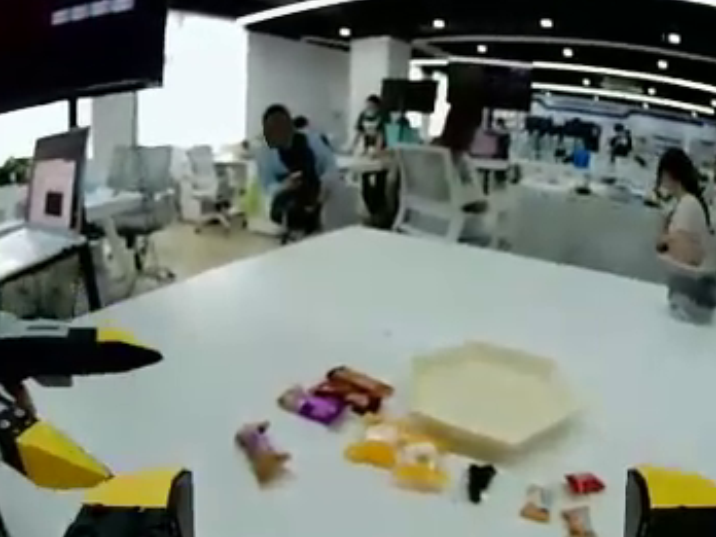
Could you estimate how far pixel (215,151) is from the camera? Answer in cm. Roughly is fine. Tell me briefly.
From where the picture was taken, pixel (215,151) is about 500 cm away.
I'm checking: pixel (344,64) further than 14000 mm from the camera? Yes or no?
no
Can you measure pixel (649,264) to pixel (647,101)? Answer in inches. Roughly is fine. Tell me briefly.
Measured in 3D, the distance from pixel (649,264) to pixel (647,101) is 206 in.
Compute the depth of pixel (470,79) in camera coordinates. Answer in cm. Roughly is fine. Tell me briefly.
The depth of pixel (470,79) is 279 cm.
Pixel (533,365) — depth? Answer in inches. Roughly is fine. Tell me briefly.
The camera sees pixel (533,365) at a depth of 21 in.
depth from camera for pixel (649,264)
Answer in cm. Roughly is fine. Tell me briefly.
The z-distance from the camera to pixel (649,264) is 105 cm.
